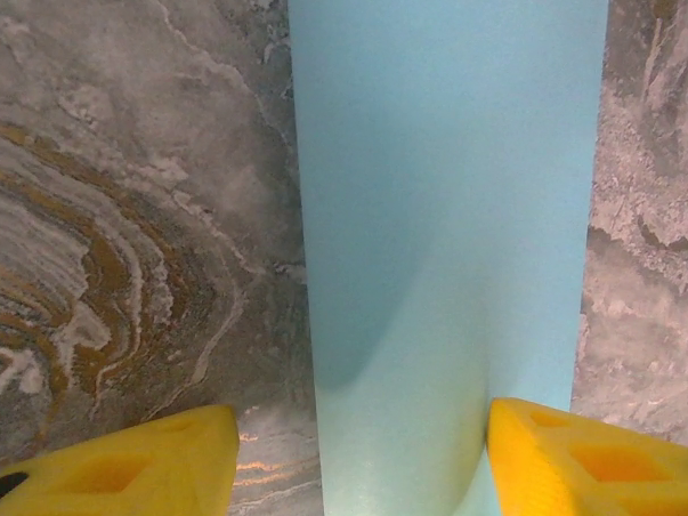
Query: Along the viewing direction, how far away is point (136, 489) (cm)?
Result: 6.1cm
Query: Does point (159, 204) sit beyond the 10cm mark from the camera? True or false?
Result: False
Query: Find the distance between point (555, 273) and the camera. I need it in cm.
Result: 11.0cm
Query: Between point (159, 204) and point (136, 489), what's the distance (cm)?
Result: 4.5cm
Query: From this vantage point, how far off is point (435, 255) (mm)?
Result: 89mm
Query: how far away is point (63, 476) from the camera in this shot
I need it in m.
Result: 0.065m
